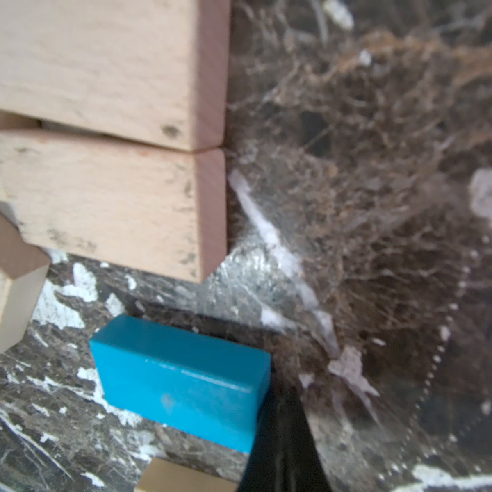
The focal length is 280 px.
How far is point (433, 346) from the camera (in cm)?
7.5
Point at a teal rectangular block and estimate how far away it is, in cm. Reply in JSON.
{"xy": [179, 379], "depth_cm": 8.4}
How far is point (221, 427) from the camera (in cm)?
8.8
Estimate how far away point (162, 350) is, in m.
0.087
